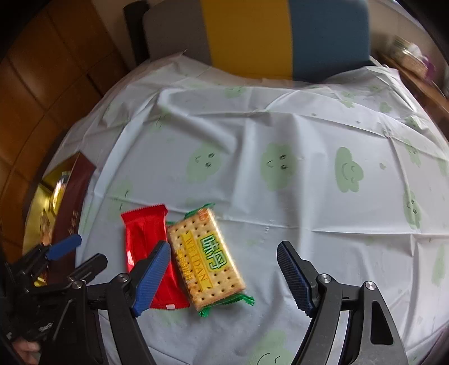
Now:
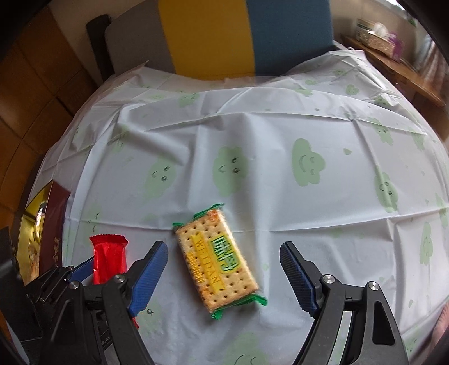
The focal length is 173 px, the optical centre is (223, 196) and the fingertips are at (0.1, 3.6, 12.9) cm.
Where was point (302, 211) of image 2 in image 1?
[341, 215]
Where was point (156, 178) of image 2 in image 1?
[199, 163]
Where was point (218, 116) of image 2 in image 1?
[267, 112]
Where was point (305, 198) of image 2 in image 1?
[345, 203]
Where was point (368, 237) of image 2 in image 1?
[393, 249]
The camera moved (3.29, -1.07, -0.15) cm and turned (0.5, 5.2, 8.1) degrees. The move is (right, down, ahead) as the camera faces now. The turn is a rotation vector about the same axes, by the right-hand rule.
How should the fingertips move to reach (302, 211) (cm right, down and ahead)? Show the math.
Same point in image 1: (341, 215)
Lens distortion: too large to triangulate
Depth ~ 16.6 cm
Right of the camera ~ 8.2 cm
Down from the camera ~ 1.6 cm
Offset = (right, down, depth) - fingertips = (8.2, 1.6, 16.6) - (0.1, 3.6, 12.9) = (8.1, -2.0, 3.7) cm
Between the fingers? no
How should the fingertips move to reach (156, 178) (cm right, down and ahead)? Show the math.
Same point in image 1: (199, 163)
Lens distortion: too large to triangulate
Depth ~ 21.5 cm
Right of the camera ~ -8.7 cm
Down from the camera ~ -2.4 cm
Offset = (right, down, depth) - fingertips = (-8.7, -2.4, 21.5) - (0.1, 3.6, 12.9) = (-8.8, -6.0, 8.6) cm
Between the fingers? no
